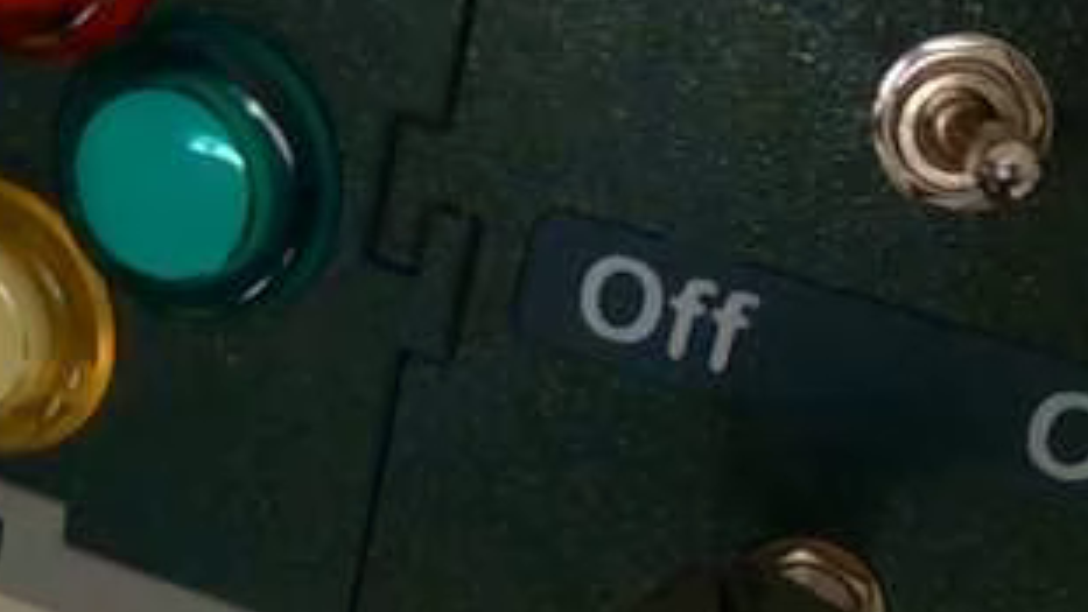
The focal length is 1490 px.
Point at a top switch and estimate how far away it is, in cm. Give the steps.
Pixel: (956, 127)
Endpoints: (872, 122), (1051, 122)
Size in the image = 1051 − 872 = 179 px
Actual size ≈ 1.7 cm
Distance = focal length × actual size ÷ size in the image = 1490 × 1.7 ÷ 179 = 14.2 cm
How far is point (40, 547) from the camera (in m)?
0.182
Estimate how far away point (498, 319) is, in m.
0.160
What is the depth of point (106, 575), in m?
0.180
